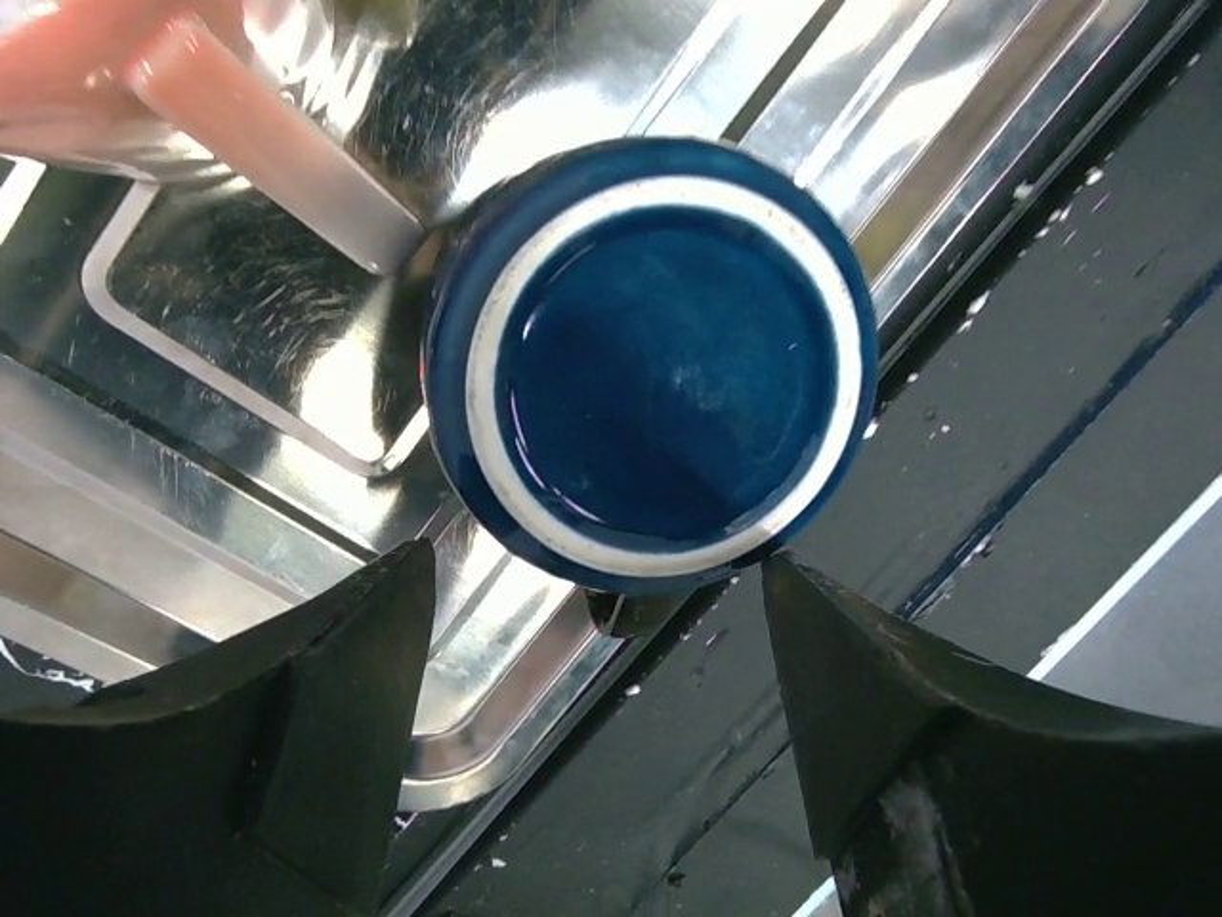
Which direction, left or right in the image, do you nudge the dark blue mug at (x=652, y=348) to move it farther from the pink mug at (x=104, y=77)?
right
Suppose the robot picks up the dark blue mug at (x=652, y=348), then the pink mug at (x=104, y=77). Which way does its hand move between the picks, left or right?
left
